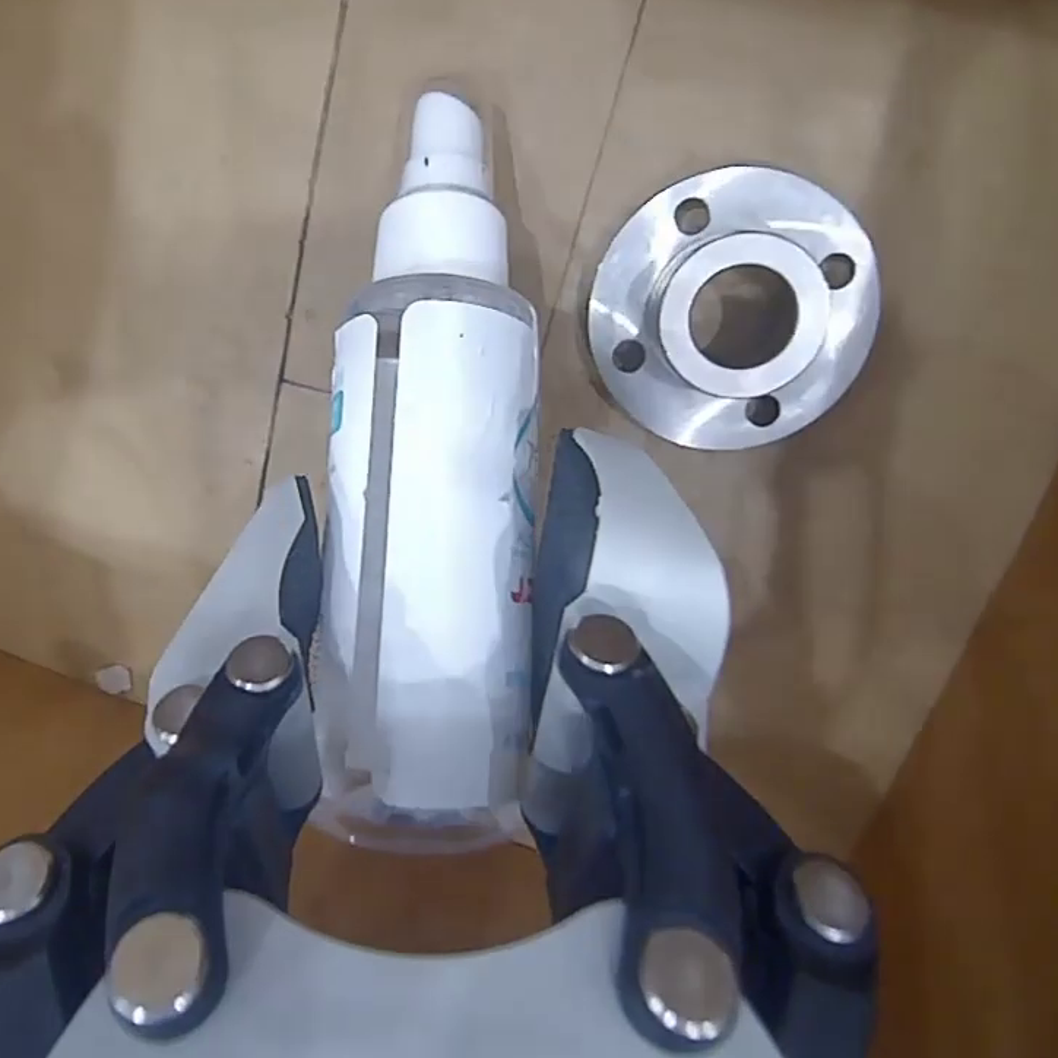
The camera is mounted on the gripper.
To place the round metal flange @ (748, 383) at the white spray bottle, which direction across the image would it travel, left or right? left
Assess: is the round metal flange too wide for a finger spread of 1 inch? Yes.
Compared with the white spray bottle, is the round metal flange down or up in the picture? up
